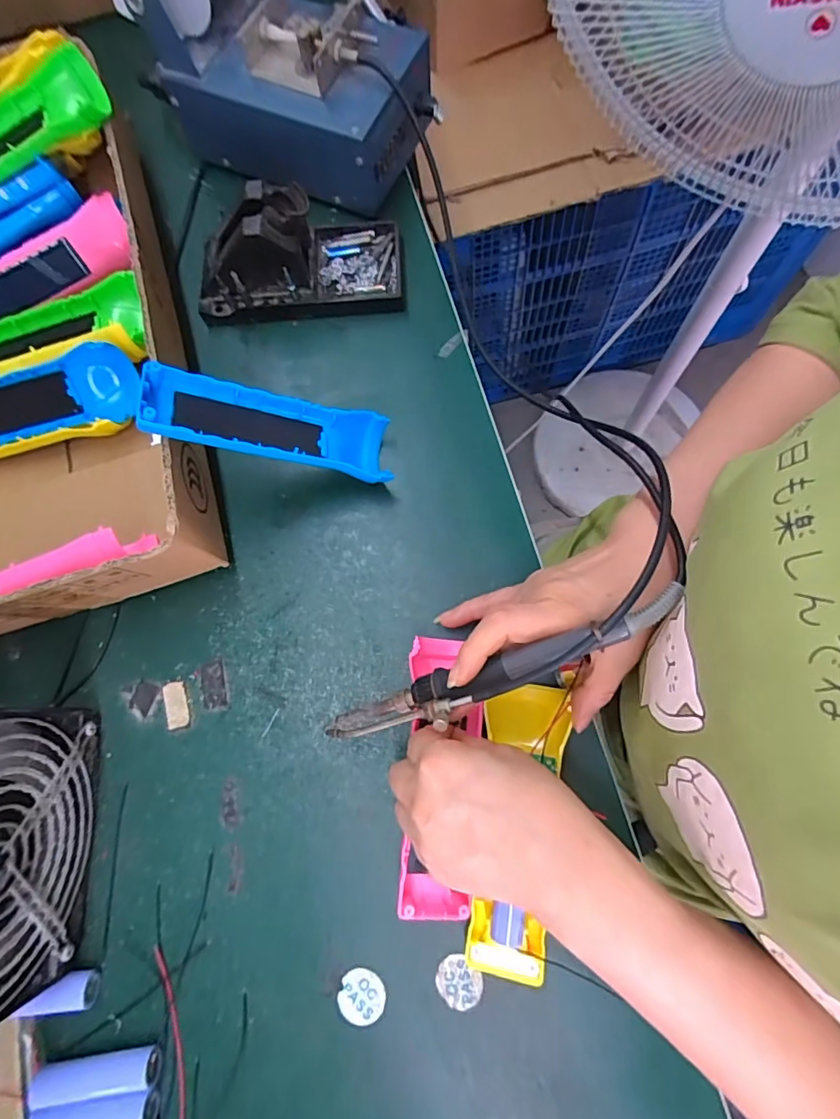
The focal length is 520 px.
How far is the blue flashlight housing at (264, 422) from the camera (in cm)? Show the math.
Opposite edges: (139, 395), (381, 451)
Actual size across the view ≈ 16.0 cm
Size in the image = √((381 - 139)² + (451 - 395)²) = 248 px
Depth = focal length · actual size / size in the image = 520 · 16.0 / 248 = 33.5 cm
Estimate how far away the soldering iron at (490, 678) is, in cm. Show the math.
Opposite edges: (328, 734), (675, 606)
Actual size across the view ≈ 18.9 cm
Size in the image = √((675 - 328)² + (734 - 606)²) = 370 px
Depth = focal length · actual size / size in the image = 520 · 18.9 / 370 = 26.6 cm
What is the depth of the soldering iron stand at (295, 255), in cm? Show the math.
Opposite edges: (204, 252), (401, 252)
Actual size across the view ≈ 14.7 cm
Size in the image = 401 - 204 = 197 px
Depth = focal length · actual size / size in the image = 520 · 14.7 / 197 = 38.8 cm
